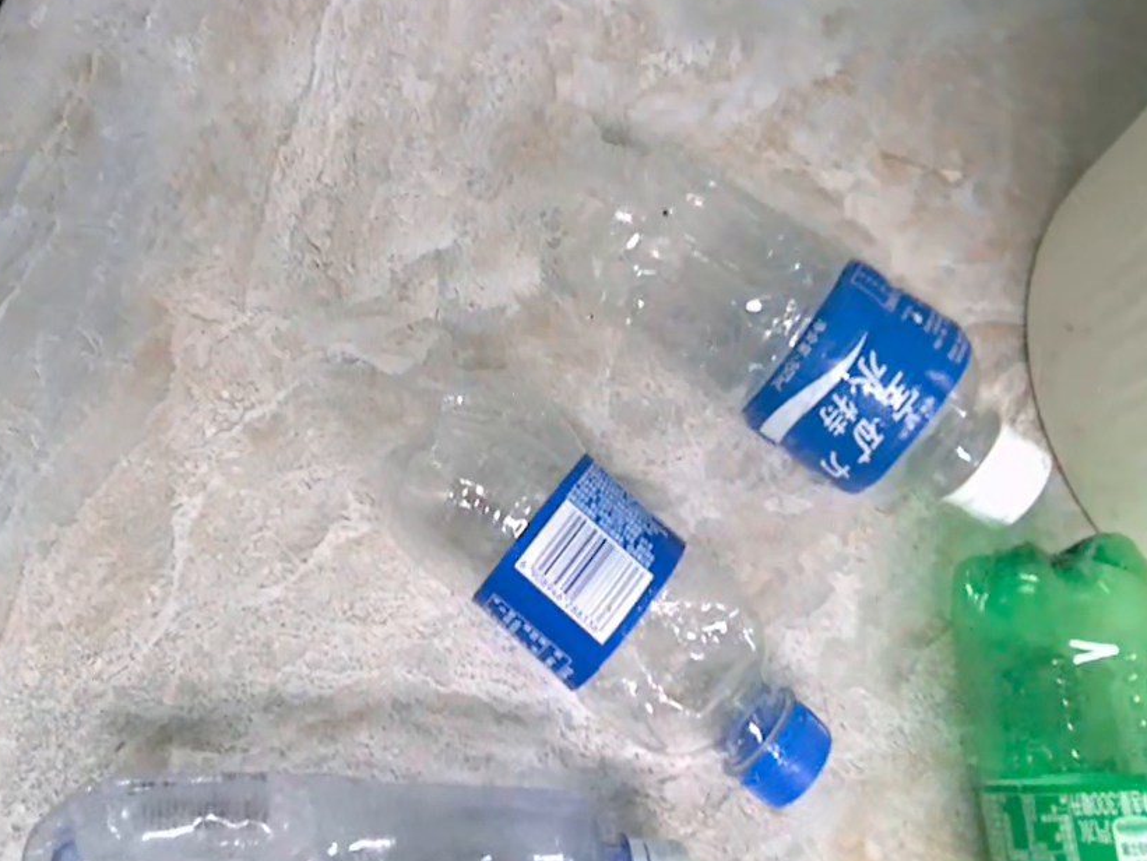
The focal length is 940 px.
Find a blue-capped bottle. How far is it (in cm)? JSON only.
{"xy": [632, 621], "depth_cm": 26.9}
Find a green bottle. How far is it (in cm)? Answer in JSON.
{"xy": [1097, 796], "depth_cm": 26.4}
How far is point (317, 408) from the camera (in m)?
0.337
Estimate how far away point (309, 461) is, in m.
0.332
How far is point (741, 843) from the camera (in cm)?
30.7
